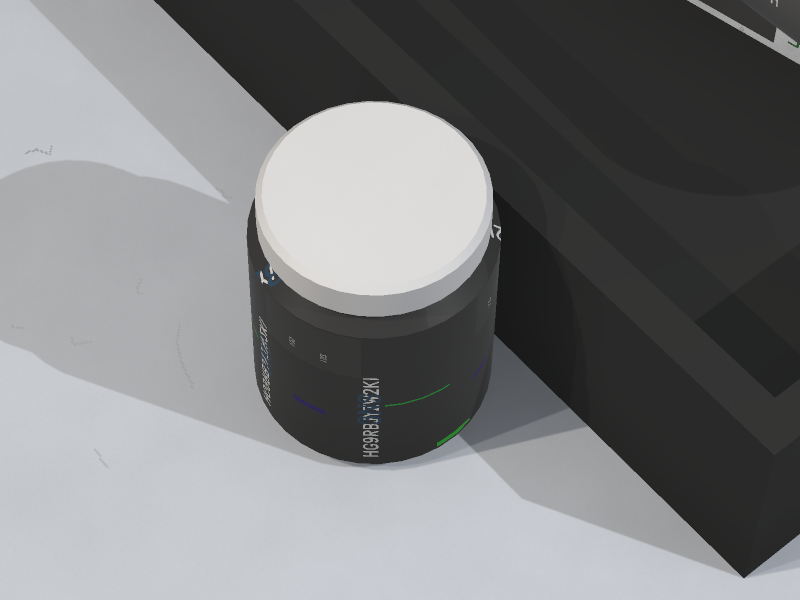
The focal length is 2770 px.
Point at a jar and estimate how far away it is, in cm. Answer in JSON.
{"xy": [373, 281], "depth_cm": 78.6}
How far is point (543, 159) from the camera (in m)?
0.929
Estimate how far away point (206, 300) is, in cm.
90.0
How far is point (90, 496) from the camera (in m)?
0.859
